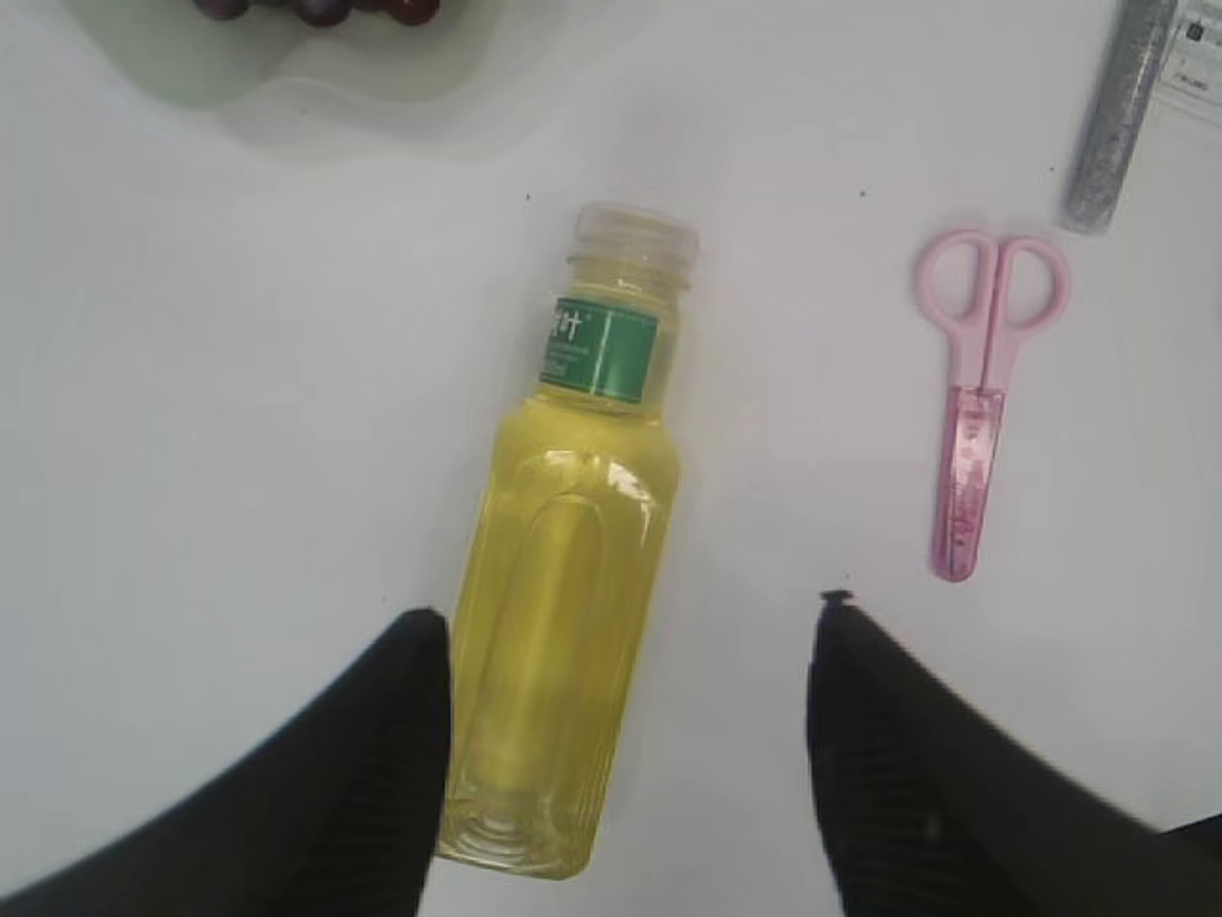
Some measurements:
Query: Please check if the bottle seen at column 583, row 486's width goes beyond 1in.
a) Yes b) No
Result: a
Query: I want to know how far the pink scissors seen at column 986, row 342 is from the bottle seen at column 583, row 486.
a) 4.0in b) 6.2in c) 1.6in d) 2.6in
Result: b
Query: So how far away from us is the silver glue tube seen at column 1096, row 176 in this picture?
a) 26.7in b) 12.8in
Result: b
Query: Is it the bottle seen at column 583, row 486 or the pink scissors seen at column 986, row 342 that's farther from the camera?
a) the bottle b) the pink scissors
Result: b
